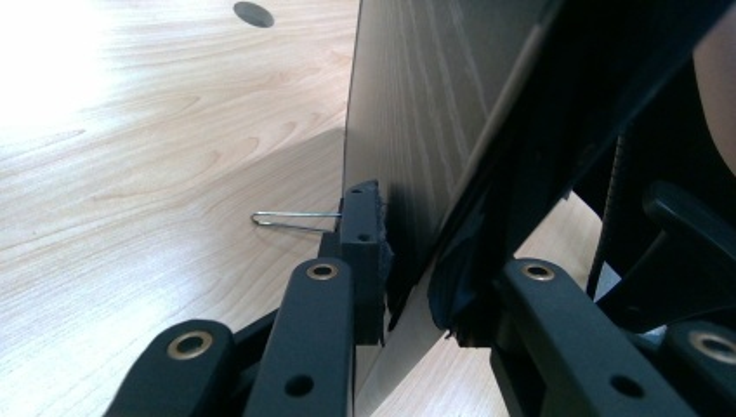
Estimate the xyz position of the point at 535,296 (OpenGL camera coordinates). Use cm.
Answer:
(3.1, -1.6, -7.0)

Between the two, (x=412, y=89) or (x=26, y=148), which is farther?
(x=26, y=148)

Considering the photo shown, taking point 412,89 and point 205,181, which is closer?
point 412,89

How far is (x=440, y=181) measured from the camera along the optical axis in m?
0.069

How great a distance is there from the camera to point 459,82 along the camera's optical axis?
2.49 inches

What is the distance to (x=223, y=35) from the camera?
411 mm

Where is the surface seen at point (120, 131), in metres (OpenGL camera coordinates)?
(-0.193, 0.060, -0.292)

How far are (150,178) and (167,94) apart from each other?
9.4 cm

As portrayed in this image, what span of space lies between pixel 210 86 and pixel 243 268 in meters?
0.193

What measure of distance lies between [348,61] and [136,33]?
9.50 inches

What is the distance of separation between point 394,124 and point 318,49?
40.6cm

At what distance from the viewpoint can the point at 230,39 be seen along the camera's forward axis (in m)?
0.413

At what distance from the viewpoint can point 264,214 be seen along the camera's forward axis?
307 mm

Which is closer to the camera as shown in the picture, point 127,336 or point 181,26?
point 127,336

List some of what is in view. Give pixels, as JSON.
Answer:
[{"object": "thin wire hook", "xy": [294, 214]}]

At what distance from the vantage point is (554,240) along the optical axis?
475 mm

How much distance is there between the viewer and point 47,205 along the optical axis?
240 mm

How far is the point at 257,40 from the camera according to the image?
1.423 feet
